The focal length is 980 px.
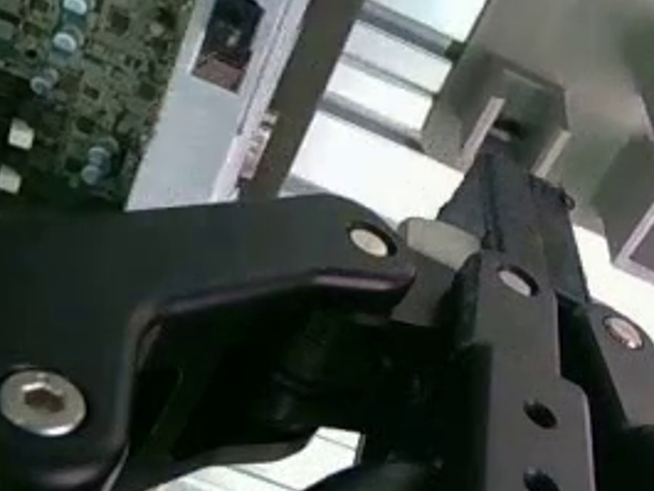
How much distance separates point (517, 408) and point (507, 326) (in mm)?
19

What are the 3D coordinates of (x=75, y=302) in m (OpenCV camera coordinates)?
(-0.021, 0.005, 0.084)

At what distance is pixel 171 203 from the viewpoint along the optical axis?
21.4cm

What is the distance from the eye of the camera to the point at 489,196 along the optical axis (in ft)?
0.498

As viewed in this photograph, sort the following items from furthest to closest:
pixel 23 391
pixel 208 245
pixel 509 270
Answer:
1. pixel 509 270
2. pixel 208 245
3. pixel 23 391

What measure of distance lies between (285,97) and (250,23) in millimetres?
167

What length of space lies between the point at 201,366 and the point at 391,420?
0.024 metres

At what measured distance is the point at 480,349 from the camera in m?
0.098

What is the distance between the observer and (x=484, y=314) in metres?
0.108

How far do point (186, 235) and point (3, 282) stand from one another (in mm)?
21

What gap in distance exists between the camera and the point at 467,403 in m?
0.090

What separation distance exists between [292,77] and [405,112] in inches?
1.94

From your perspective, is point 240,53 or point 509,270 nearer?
point 509,270

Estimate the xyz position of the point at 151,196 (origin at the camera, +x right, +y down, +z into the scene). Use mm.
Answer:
(-37, -10, 214)

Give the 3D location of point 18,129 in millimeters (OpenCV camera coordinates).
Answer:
(-109, -41, 365)

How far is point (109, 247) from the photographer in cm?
9.3

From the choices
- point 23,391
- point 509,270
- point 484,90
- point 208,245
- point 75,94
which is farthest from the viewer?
point 75,94

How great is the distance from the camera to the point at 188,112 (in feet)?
0.666

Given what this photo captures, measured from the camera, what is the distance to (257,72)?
0.198 meters

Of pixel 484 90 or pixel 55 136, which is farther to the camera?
pixel 55 136

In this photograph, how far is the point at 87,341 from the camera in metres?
0.081

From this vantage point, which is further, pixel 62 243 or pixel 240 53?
pixel 240 53
